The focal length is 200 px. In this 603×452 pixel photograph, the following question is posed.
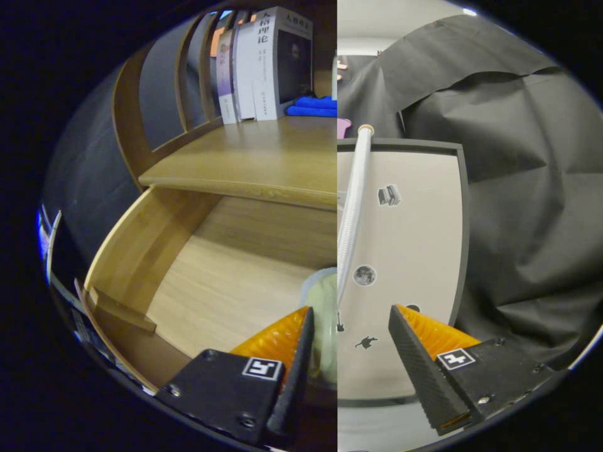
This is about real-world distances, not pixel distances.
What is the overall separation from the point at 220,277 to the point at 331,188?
0.608 ft

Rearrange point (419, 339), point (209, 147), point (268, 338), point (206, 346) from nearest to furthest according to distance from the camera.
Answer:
point (419, 339) < point (268, 338) < point (206, 346) < point (209, 147)

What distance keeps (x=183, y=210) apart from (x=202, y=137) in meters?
0.124

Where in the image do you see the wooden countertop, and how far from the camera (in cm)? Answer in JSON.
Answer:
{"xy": [249, 157], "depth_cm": 15.0}

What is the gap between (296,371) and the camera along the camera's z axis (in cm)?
6.5

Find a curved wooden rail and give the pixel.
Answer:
(129, 119)

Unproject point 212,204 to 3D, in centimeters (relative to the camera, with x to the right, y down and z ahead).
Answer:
(-14.7, -3.8, 30.6)

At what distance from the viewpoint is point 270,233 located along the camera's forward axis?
25.7 centimetres

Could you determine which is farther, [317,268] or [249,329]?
[317,268]

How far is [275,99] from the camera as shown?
23.4 centimetres

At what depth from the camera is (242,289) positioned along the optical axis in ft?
0.674

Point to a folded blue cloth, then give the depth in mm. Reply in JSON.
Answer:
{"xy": [313, 103], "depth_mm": 242}

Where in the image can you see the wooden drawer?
[142, 251]

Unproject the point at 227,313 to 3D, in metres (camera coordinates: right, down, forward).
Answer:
(-0.085, 0.104, 0.187)

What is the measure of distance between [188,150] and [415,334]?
29.9 cm

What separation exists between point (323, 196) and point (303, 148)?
7.0 centimetres

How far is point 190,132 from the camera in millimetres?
233

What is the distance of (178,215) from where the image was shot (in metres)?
0.241

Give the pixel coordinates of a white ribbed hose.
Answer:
(352, 200)

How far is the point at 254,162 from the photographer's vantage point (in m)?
0.140

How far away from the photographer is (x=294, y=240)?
24.3 cm

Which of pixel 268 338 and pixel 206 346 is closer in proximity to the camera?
pixel 268 338
